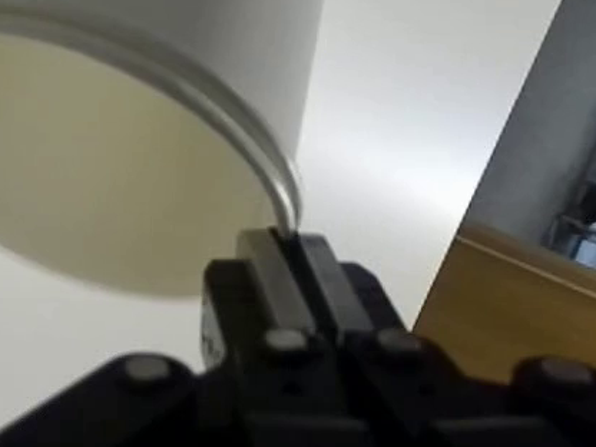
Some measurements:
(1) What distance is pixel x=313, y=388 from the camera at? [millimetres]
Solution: 118 millimetres
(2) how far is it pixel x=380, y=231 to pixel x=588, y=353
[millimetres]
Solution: 2802 millimetres
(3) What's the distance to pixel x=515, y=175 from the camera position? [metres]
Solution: 4.372 metres
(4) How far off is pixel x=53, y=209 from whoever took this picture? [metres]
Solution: 0.197 metres
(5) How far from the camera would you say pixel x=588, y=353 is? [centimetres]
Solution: 319.7 centimetres
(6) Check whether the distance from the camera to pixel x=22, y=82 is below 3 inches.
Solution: no
